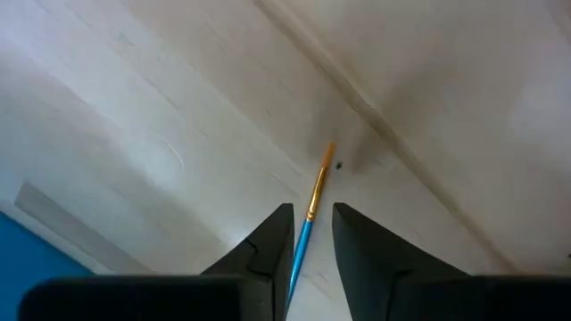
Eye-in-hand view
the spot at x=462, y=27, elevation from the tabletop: 0.0 centimeters
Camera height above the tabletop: 10.3 centimeters
